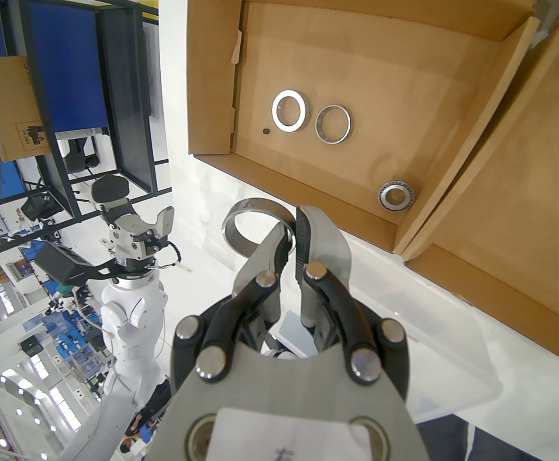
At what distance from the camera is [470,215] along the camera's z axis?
22.2cm

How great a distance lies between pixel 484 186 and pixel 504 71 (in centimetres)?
11.6

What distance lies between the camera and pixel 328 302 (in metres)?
0.076

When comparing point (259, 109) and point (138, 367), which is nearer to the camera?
point (259, 109)

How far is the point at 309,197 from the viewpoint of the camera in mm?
281

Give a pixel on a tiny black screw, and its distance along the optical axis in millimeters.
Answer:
(266, 130), 303 millimeters

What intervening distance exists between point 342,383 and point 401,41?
27.1cm

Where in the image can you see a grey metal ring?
(250, 217)

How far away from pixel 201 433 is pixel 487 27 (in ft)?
0.961

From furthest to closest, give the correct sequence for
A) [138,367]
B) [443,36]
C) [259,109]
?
[138,367], [259,109], [443,36]

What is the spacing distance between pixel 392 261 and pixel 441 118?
193mm

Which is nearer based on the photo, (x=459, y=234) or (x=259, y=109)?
(x=459, y=234)

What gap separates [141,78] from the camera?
2.450 ft

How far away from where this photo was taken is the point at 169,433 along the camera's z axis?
0.150ft

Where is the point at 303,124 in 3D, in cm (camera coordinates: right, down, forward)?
(1.0, -12.5, 26.6)

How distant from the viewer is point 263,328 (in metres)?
0.084

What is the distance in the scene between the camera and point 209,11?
0.228 meters

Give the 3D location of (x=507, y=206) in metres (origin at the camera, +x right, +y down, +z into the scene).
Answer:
(0.221, -0.009, 0.204)

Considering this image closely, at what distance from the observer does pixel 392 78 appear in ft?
0.675
